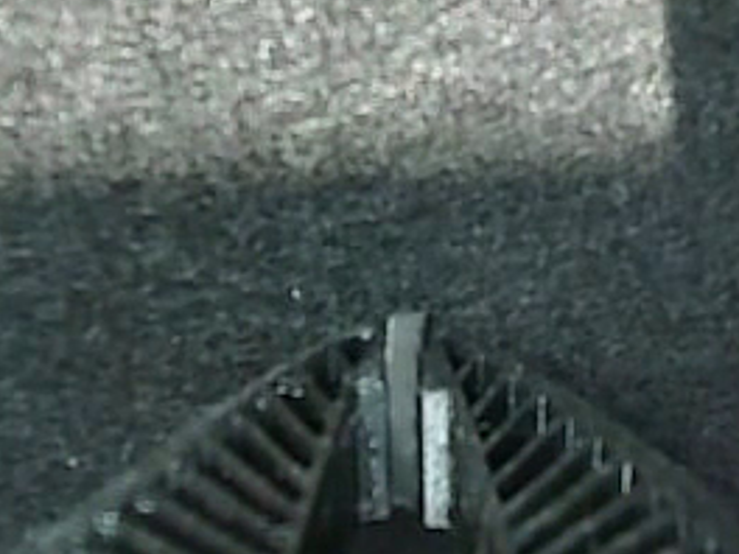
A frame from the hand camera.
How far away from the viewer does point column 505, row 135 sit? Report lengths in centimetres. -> It's roughly 12.9 cm from the lens.
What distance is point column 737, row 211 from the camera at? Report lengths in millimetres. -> Its depth is about 130 mm.
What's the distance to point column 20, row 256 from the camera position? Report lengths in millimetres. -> Around 137 mm.
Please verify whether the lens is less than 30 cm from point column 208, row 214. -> Yes.
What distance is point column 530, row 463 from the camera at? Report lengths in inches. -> It's 4.2 in away.
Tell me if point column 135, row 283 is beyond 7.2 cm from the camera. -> Yes.
